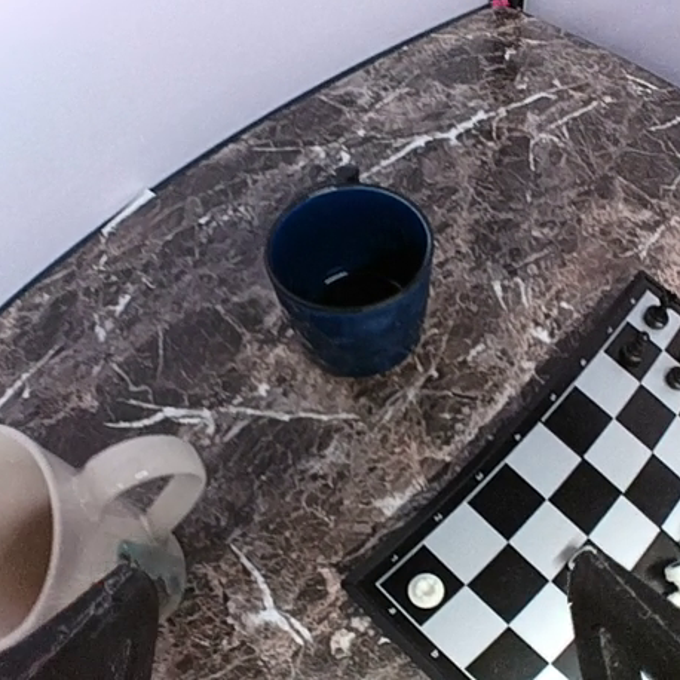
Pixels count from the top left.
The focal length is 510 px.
1. How far left or right of the fingertips is the dark blue mug located at column 351, row 250? In metres, please. Answer in a sentence.
My estimate is 0.005 m left.
2. how far sideways is the board located at column 610, row 465 from the tool tip
In metres, please. Answer in a sentence.
It's 0.142 m right.
3. Tool tip moves 0.32 m along its heading. Still short of the board located at column 610, row 465 afterwards? Reply YES or NO.
NO
4. How far ahead of your fingertips is the dark blue mug located at column 351, row 250, counting only the way the gripper faces? In metres, please. Tell me briefly.
0.248 m ahead.
5. In the gripper's own frame, where vertically is the dark blue mug located at column 351, row 250 compared with the gripper's line of pointing? In metres, please. Answer in a sentence.
It's 0.001 m up.
